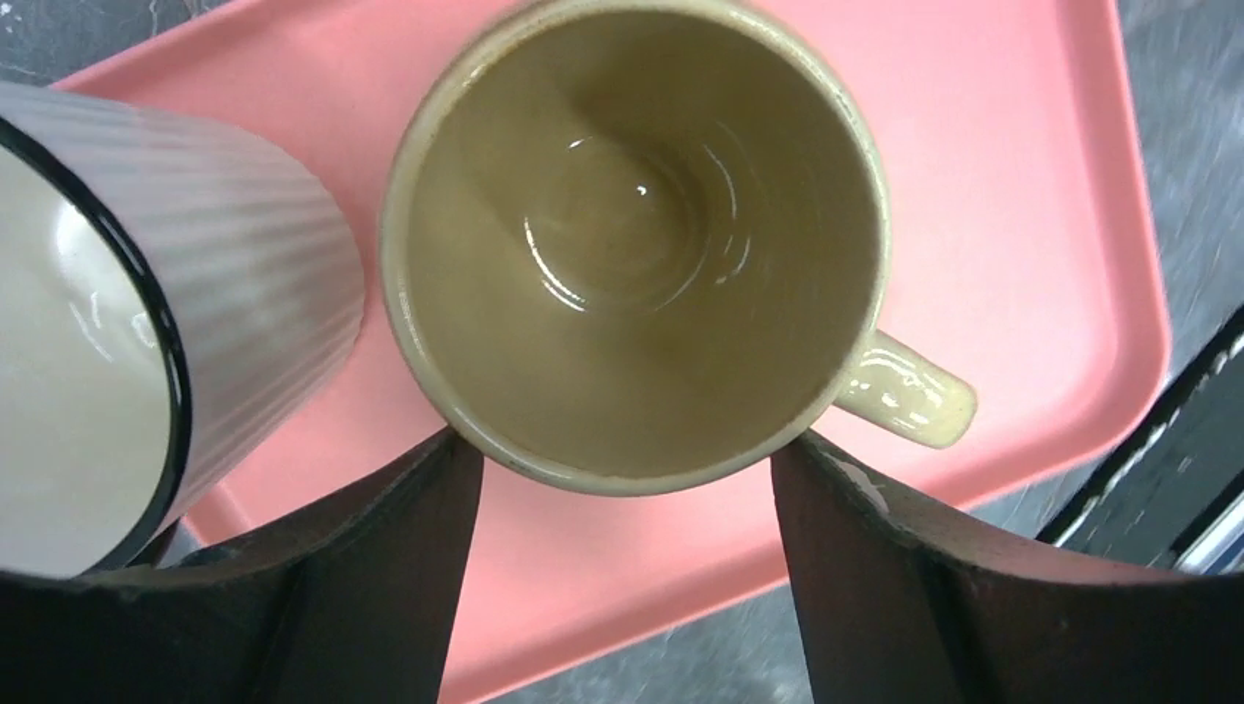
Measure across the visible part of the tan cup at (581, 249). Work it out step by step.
True size: about 8.4 cm
Opposite edges: (384, 282), (887, 200)
Apparent size = sqrt((887 - 384)^2 + (282 - 200)^2) = 510 px
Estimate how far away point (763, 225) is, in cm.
14.5
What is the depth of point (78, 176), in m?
0.09
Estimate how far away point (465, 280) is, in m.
0.13
